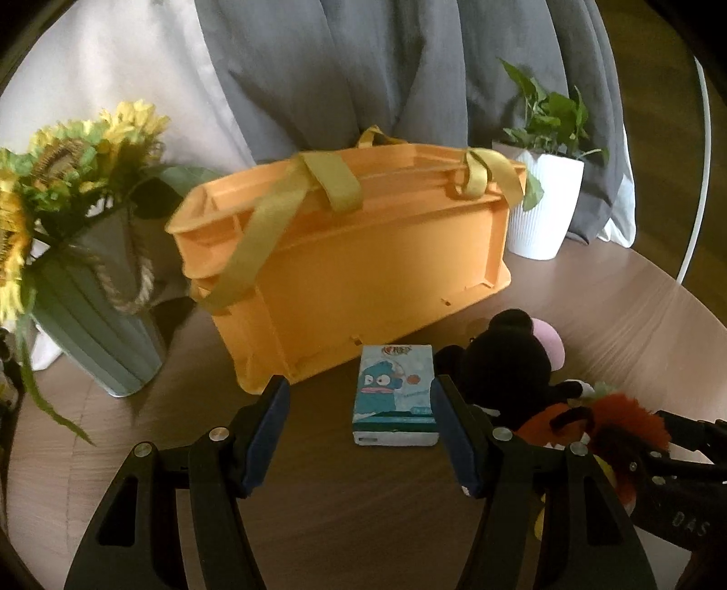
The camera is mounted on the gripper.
the tissue pack at (393, 400) distance to camera - 6.5 inches
the orange crate at (364, 254)/the surface at (179, 289) closer to camera - the orange crate at (364, 254)
the surface at (556, 106) z distance from camera - 8.3 inches
measured distance the surface at (520, 298) to the surface at (325, 537) - 11.3 inches
camera depth of the surface at (310, 238) - 5.9 inches
the surface at (527, 130) or the surface at (325, 537) nearer camera - the surface at (325, 537)
